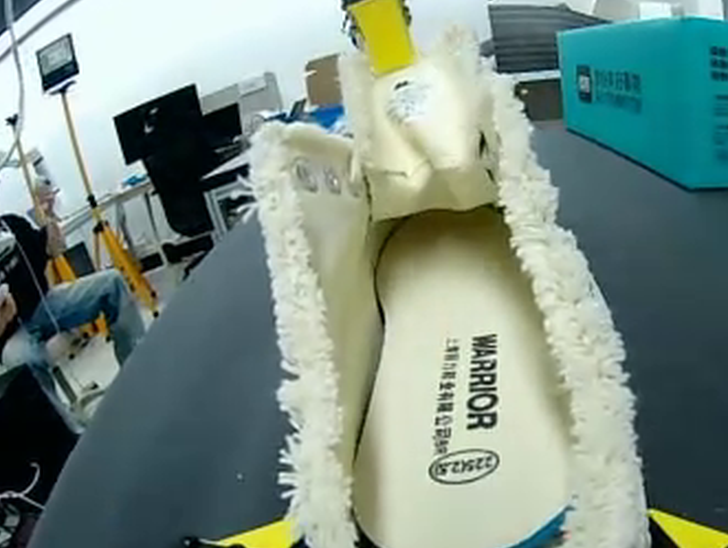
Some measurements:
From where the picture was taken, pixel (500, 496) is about 3.3in away.
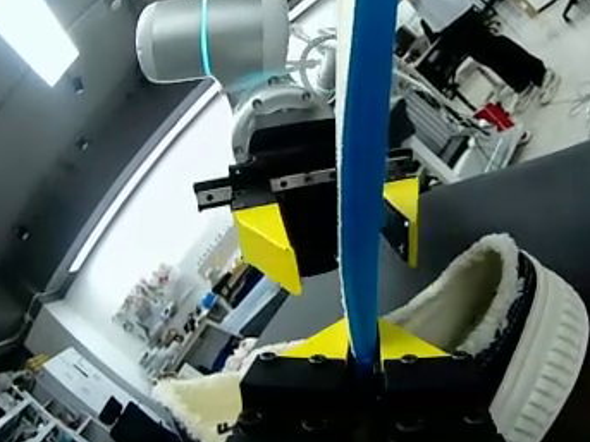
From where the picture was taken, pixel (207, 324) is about 161.2in away.
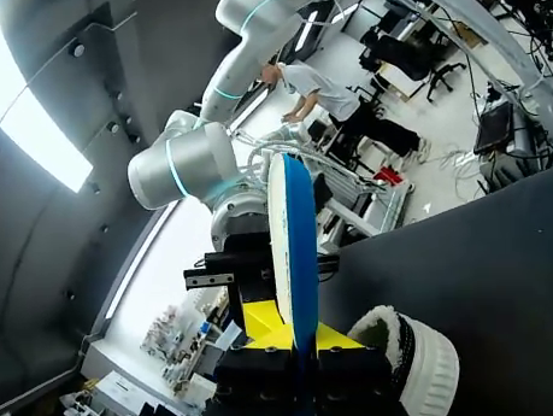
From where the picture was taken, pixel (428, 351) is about 3.9in away.
